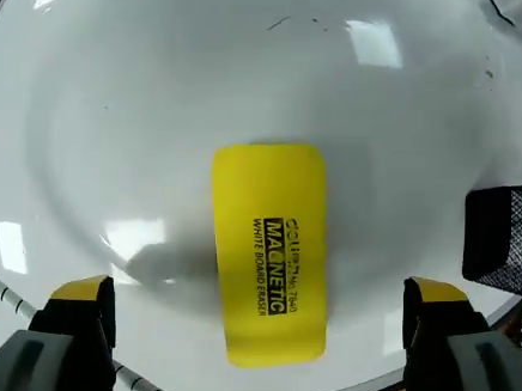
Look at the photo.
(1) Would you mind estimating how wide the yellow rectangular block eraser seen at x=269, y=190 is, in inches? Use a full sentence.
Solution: The yellow rectangular block eraser seen at x=269, y=190 has a width of 2 in.
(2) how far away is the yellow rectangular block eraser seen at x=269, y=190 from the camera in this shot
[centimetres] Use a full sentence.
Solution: Relative to the camera, the yellow rectangular block eraser seen at x=269, y=190 sits at a depth of 11 cm.
